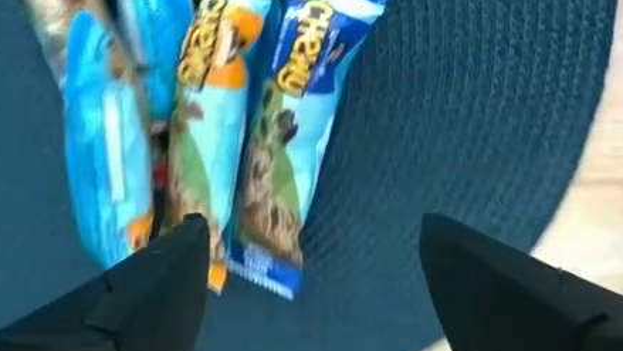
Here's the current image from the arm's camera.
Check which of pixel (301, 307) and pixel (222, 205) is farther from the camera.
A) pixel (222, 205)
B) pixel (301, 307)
B
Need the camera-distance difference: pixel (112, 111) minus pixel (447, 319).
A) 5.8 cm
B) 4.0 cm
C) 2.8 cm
A
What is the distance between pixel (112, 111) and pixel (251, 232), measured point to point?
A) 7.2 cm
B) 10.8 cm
A
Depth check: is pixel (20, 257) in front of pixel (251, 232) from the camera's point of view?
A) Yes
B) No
B
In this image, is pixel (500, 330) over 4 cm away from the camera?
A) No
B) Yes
B
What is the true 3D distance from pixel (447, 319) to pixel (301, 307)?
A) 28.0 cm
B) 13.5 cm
B
